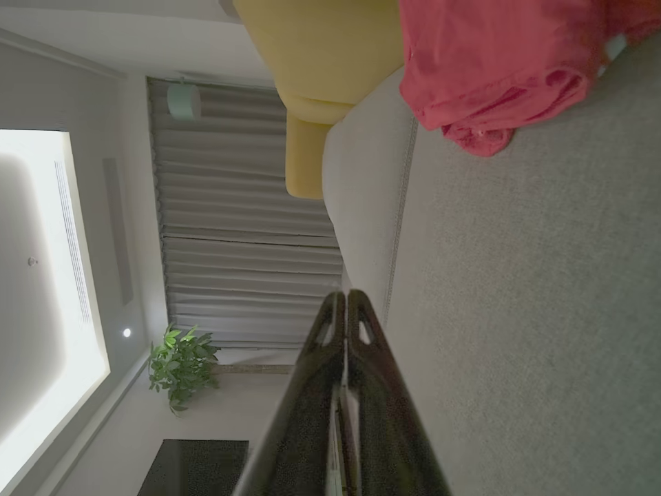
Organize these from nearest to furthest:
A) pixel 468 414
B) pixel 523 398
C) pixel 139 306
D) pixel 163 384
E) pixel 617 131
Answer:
pixel 617 131 < pixel 523 398 < pixel 468 414 < pixel 163 384 < pixel 139 306

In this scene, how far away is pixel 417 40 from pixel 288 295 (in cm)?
388.8

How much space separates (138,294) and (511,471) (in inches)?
170.65

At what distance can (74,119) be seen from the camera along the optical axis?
9.118 ft

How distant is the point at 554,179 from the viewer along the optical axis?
15.5cm

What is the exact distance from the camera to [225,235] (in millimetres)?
3793

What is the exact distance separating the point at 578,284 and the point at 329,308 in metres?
0.113

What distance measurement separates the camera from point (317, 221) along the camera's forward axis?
3.814 metres

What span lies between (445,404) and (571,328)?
0.126 metres

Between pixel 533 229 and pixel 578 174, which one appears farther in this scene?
pixel 533 229

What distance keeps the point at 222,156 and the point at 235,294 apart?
1.529 m

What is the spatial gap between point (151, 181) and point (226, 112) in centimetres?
103.2

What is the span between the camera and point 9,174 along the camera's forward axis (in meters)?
2.253

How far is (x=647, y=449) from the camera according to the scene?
0.340 feet

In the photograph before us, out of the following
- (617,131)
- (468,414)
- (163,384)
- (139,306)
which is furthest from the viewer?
(139,306)

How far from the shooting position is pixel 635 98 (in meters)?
0.121

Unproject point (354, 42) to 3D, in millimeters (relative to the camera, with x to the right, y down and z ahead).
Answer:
(44, -364, 629)

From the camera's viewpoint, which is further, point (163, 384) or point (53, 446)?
point (163, 384)

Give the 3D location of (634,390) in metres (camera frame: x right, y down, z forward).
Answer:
(0.108, 0.050, 0.110)

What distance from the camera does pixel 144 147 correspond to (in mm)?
3470

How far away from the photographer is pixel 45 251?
2605 mm

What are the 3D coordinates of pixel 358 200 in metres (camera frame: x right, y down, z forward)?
(0.069, -0.116, 0.841)
